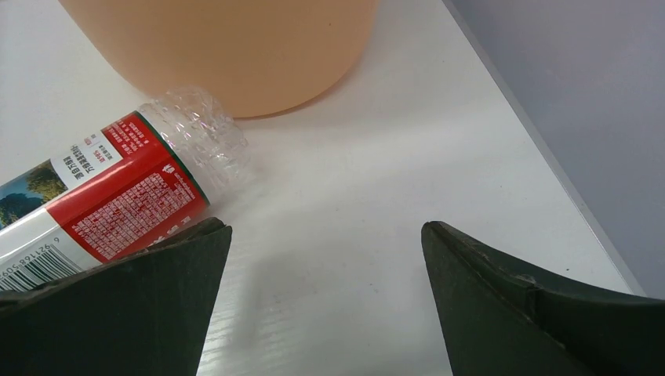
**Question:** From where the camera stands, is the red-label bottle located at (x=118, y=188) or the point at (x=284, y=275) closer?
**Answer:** The red-label bottle located at (x=118, y=188)

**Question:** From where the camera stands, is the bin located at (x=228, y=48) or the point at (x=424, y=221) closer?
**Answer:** The bin located at (x=228, y=48)

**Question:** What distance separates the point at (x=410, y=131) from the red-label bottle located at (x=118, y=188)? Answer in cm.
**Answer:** Approximately 18.9 cm

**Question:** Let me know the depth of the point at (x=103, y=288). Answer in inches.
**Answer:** Approximately 2.8 in

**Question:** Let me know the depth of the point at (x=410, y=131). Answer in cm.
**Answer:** Approximately 25.1 cm

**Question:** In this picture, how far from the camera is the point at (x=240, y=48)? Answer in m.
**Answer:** Approximately 0.177 m

